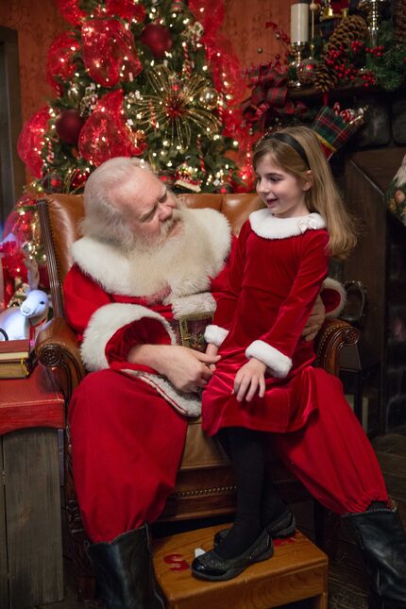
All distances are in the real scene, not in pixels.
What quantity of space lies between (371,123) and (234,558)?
225 centimetres

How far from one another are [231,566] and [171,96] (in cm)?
250

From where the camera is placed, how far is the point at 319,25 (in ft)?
10.5

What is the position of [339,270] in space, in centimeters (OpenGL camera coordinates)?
(74, 18, -331)

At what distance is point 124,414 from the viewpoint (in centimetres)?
161

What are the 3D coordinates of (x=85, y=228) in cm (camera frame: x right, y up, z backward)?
(-40, 26, -207)

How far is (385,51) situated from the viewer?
2.76 meters

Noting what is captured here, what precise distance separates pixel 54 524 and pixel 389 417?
6.65 feet

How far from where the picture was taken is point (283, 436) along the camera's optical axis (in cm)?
168

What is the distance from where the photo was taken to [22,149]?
3.63 meters

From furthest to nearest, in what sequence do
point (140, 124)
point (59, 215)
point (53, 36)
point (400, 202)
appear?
point (53, 36)
point (140, 124)
point (400, 202)
point (59, 215)

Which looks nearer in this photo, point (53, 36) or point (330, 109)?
point (330, 109)

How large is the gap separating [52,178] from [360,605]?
8.27ft

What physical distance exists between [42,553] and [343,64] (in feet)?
8.07

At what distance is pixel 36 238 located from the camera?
338 cm

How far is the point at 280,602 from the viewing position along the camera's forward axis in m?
1.53

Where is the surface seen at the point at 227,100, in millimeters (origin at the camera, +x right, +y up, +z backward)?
(138, 1167, -3482)

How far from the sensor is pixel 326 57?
293cm

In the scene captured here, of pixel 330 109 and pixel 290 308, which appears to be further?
pixel 330 109

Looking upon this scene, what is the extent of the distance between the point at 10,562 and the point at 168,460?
21.5 inches

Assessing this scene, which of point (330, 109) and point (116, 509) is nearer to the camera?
point (116, 509)

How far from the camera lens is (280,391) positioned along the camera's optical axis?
161 centimetres

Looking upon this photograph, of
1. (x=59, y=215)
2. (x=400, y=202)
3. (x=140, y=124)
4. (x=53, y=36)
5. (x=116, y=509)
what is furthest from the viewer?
(x=53, y=36)
